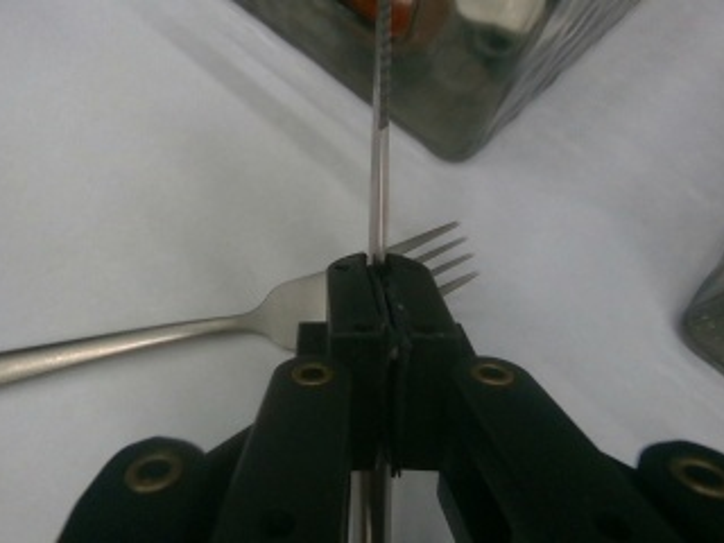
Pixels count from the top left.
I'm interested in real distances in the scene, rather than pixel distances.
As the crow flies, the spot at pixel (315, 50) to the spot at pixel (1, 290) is 0.137 m.
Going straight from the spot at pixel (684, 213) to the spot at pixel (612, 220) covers 0.029 m.
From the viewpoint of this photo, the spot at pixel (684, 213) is 0.187 m away.
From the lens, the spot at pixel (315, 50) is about 0.187 m away.
